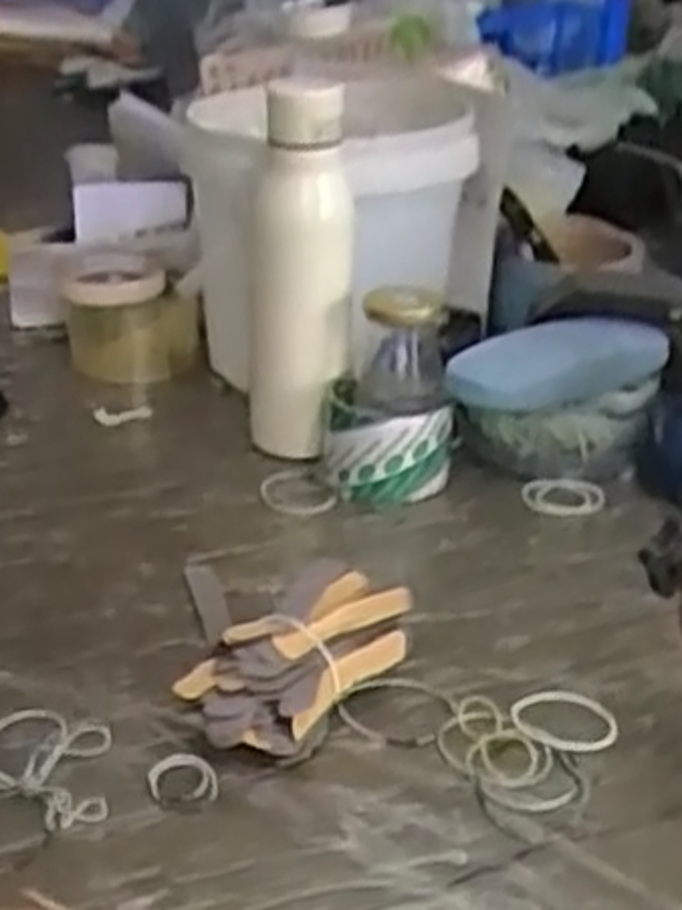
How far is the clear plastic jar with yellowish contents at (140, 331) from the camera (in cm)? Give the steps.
Opposite edges: (65, 324), (200, 324)
Actual size: about 10.7 cm
Apparent size = 200 - 65 = 135 px
Focal length: about 1290 px
Depth = focal length * actual size / apparent size = 1290 * 10.7 / 135 = 102.2 cm
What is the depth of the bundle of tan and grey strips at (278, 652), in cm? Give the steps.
Opposite edges: (227, 748), (397, 586)
Actual size: about 11.4 cm
Apparent size = sqrt((397 - 227)^2 + (748 - 586)^2) = 235 px
Depth = focal length * actual size / apparent size = 1290 * 11.4 / 235 = 62.6 cm
